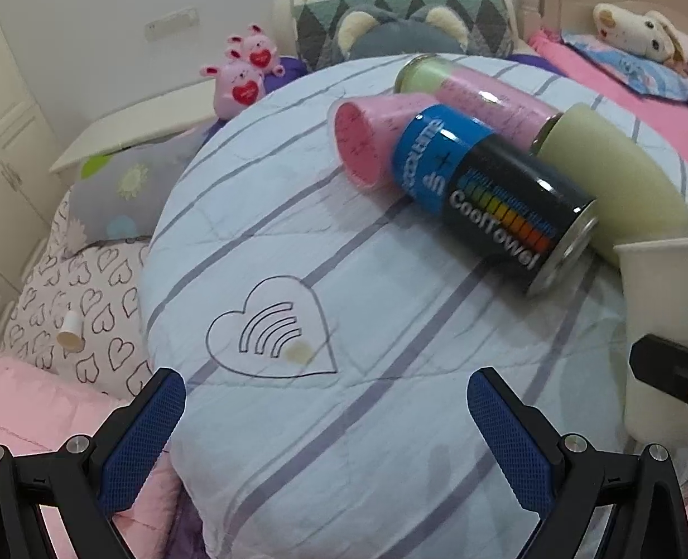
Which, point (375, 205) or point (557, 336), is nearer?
point (557, 336)

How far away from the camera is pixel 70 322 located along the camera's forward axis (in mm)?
684

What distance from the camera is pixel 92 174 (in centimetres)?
86.9

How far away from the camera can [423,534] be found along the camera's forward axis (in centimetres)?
10.8

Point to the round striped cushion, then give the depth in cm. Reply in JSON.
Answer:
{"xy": [387, 379], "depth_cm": 15.1}

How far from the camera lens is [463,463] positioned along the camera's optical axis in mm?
123

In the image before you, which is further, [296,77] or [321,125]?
[296,77]

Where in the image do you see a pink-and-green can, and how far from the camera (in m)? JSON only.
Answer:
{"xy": [476, 94], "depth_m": 0.198}

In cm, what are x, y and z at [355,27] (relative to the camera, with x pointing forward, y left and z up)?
(73.3, -4.1, 66.6)

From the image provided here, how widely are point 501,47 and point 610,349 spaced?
101.6 centimetres

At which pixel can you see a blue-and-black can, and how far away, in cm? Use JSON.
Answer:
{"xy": [494, 195], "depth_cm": 14.9}

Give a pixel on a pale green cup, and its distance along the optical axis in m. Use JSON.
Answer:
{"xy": [610, 179], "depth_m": 0.141}

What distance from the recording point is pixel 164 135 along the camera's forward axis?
925 millimetres

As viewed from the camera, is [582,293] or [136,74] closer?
[582,293]

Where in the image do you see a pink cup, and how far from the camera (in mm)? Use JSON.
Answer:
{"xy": [370, 136], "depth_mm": 185}

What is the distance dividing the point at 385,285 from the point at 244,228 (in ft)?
0.340

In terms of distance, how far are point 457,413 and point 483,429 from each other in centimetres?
4.2

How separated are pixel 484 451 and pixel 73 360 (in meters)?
0.926

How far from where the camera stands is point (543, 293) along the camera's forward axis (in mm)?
168

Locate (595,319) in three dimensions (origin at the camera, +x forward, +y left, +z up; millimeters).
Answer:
(153, -141, -23)

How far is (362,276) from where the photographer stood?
0.613 ft

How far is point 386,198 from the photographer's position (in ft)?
0.733
